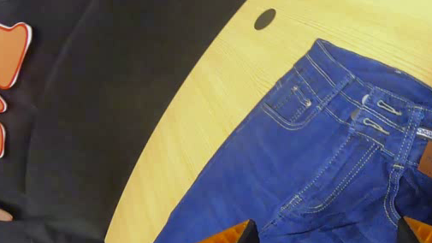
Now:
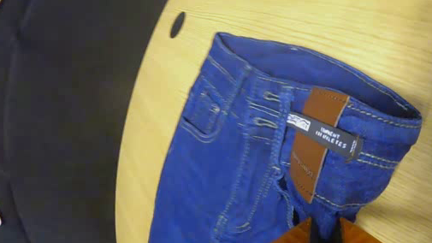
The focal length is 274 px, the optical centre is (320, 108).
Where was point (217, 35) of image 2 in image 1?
[318, 41]
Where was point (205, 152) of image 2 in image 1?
[286, 138]
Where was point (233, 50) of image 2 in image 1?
[336, 58]
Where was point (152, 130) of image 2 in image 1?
[214, 108]
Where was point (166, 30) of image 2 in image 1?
[249, 20]
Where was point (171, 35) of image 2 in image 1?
[256, 27]
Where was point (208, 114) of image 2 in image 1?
[297, 105]
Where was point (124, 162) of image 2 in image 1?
[161, 132]
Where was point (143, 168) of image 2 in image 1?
[189, 142]
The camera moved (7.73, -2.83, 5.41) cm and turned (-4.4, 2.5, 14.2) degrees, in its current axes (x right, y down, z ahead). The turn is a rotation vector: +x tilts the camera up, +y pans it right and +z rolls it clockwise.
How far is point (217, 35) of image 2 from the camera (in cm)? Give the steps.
In image 1: (318, 41)
Lens distortion: too large to triangulate
Estimated depth ≈ 30.8 cm
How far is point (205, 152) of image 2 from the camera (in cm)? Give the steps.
In image 1: (286, 138)
Lens distortion: too large to triangulate
Estimated depth ≈ 27.7 cm
